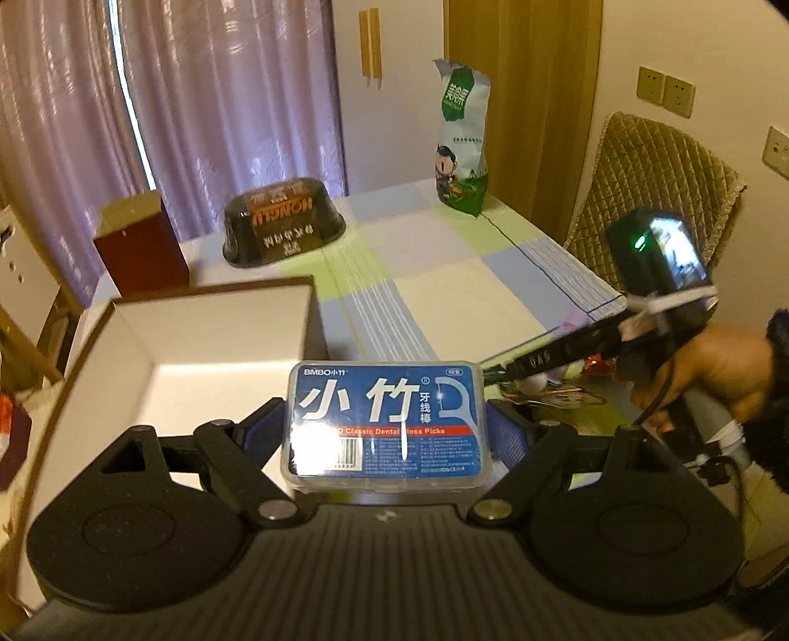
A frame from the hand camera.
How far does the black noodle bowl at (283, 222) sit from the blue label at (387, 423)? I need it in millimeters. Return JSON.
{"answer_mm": 467}

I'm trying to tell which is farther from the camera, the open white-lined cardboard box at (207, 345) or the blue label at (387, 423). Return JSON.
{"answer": "open white-lined cardboard box"}

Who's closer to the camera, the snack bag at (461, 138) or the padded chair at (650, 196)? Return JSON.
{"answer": "snack bag"}

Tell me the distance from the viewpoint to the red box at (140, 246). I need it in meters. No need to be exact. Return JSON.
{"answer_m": 0.42}

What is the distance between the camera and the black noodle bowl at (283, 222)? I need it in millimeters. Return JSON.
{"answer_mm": 534}

